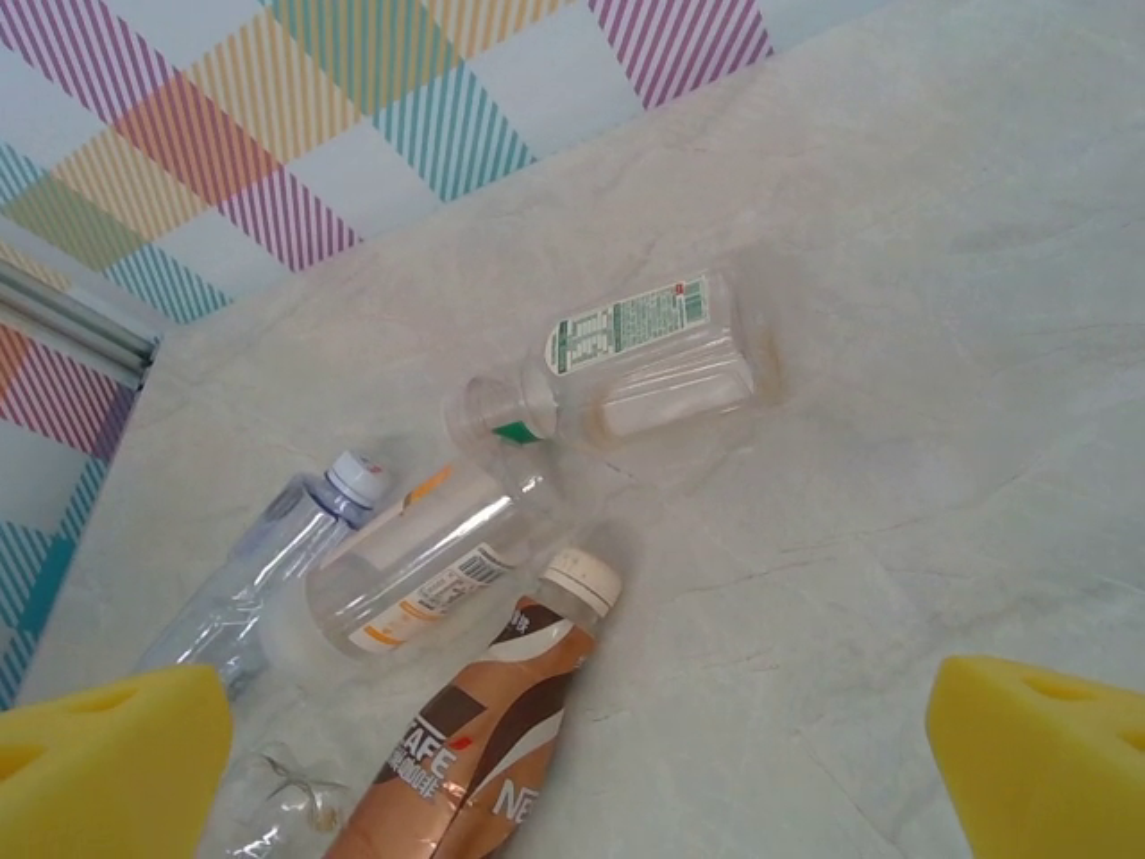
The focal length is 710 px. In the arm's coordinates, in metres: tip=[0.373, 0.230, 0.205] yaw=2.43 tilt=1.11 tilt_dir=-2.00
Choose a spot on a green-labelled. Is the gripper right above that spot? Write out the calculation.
Green-labelled: pixel (644, 355)
Spot straight below the gripper: (861, 808)
Gap right in the picture: about -0.038 m
Gap up in the picture: about 0.165 m
Picture right, in the arm's axes = (cos(yaw), sin(yaw)) = (cos(2.43), sin(2.43)) = (-0.757, 0.653)
Picture up, in the arm's axes = (-sin(yaw), cos(yaw)) = (-0.653, -0.757)
Move = gap right * picture right + gap up * picture up = -0.038 * (-0.757, 0.653) + 0.165 * (-0.653, -0.757) = (-0.079, -0.150) m
Goal = tip + move = (0.373, 0.230) + (-0.079, -0.150) = (0.294, 0.080) m
Length of the move = sqrt((-0.079)^2 + (-0.150)^2) = 0.170 m
Lined up (within 0.02 m)? 0.170 >= 0.02, so no
